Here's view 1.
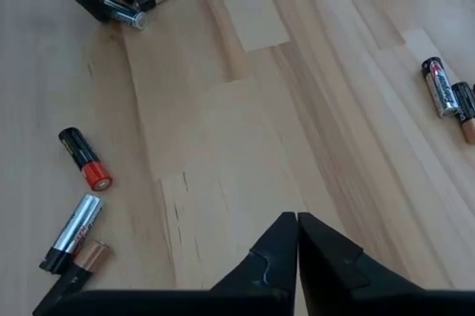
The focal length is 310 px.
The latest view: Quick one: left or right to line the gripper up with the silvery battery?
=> right
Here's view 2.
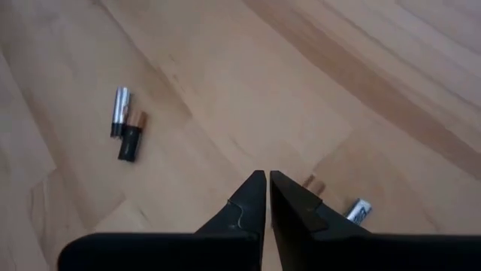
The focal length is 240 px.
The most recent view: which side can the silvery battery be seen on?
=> left
